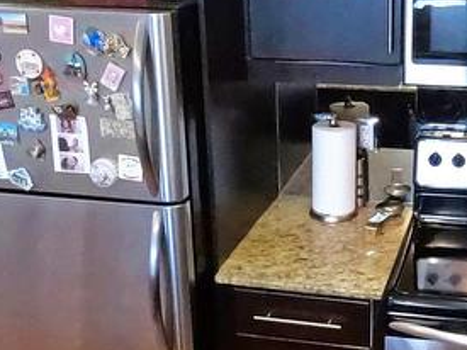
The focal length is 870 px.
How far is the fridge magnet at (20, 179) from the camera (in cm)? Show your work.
Endpoints: (8, 179), (32, 179)
Real span ≈ 5.4 cm
Span in the image = 32 - 8 = 24 px
Depth = focal length * real span / span in the image = 870 * 5.4 / 24 = 195.8 cm
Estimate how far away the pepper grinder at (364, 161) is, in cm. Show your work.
Endpoints: (366, 115), (366, 205)
Real span ≈ 24.5 cm
Span in the image = 205 - 115 = 90 px
Depth = focal length * real span / span in the image = 870 * 24.5 / 90 = 236.8 cm
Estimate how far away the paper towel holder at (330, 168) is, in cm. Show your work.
Endpoints: (333, 114), (332, 222)
Real span ≈ 28.8 cm
Span in the image = sqrt((333 - 332)^2 + (222 - 114)^2) = 108 px
Depth = focal length * real span / span in the image = 870 * 28.8 / 108 = 232.0 cm
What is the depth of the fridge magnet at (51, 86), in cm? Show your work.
Endpoints: (45, 66), (54, 101)
Real span ≈ 7.9 cm
Span in the image = sqrt((54 - 45)^2 + (101 - 66)^2) = 36 px
Depth = focal length * real span / span in the image = 870 * 7.9 / 36 = 190.9 cm
